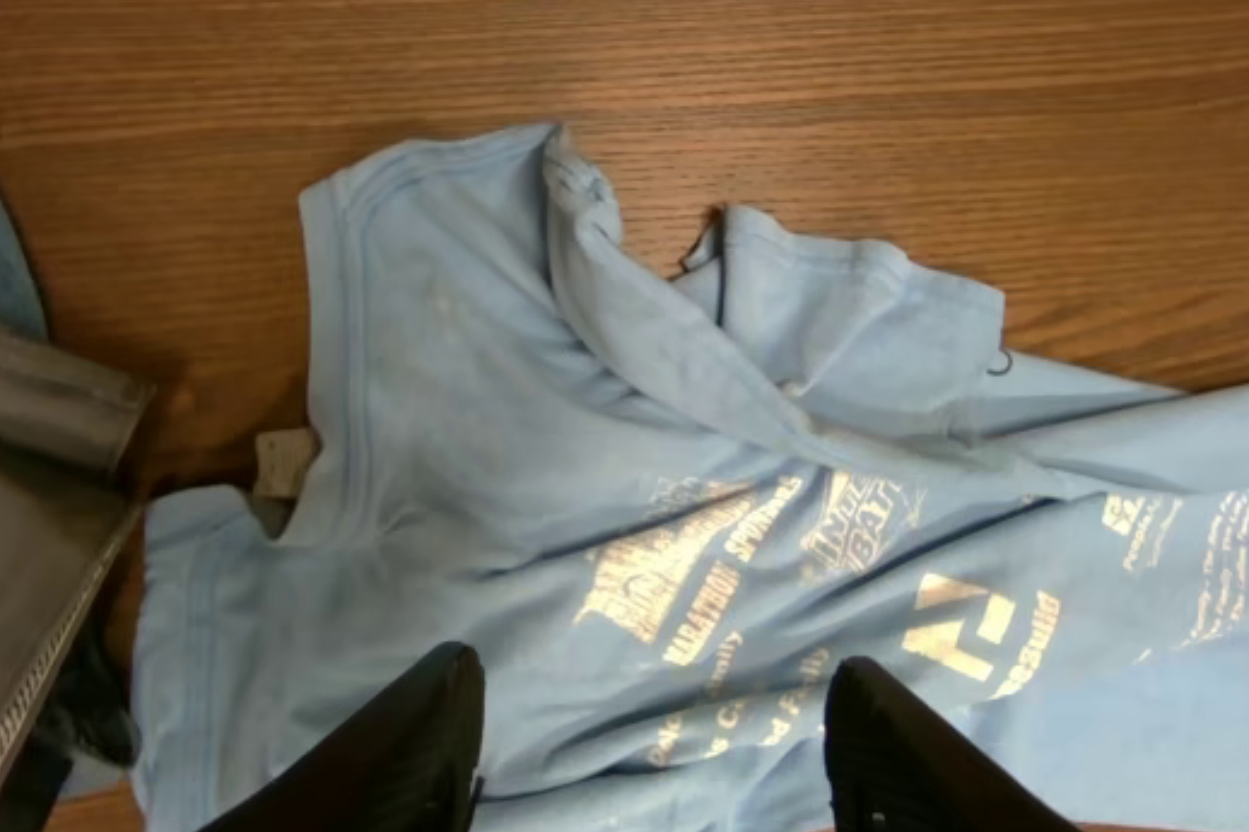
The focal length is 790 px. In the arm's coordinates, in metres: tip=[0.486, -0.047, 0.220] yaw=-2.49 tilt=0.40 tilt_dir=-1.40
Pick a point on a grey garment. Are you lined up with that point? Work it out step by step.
Grey garment: at (13, 418)
Where the gripper would land: (549, 432)
Offset right in the picture ≈ -0.158 m
Offset up in the picture ≈ 0.015 m
Picture right, in the arm's axes = (cos(yaw), sin(yaw)) = (cos(-2.49), sin(-2.49)) = (-0.795, -0.606)
Picture up, in the arm's axes = (-sin(yaw), cos(yaw)) = (0.606, -0.795)
Move = offset right × picture right + offset up × picture up = -0.158 × (-0.795, -0.606) + 0.015 × (0.606, -0.795) = (0.135, 0.084) m
New position = tip + move = (0.486, -0.047) + (0.135, 0.084) = (0.621, 0.037) m
Distance to move = √(0.135² + 0.084²) = 0.159 m
Lined up (within 0.02 m)? 0.159 ≥ 0.02, so no
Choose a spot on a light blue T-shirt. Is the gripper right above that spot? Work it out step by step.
Light blue T-shirt: at (702, 481)
Where the gripper would land: (549, 432)
Offset right in the picture ≈ 0.063 m
Offset up in the picture ≈ -0.021 m
Picture right, in the arm's axes = (cos(yaw), sin(yaw)) = (cos(-2.49), sin(-2.49)) = (-0.795, -0.606)
Picture up, in the arm's axes = (-sin(yaw), cos(yaw)) = (0.606, -0.795)
Move = offset right × picture right + offset up × picture up = 0.063 × (-0.795, -0.606) + (-0.021) × (0.606, -0.795) = (-0.063, -0.021) m
New position = tip + move = (0.486, -0.047) + (-0.063, -0.021) = (0.423, -0.068) m
Distance to move = √((-0.063)² + (-0.021)²) = 0.066 m
Lined up (within 0.02 m)? 0.066 ≥ 0.02, so no
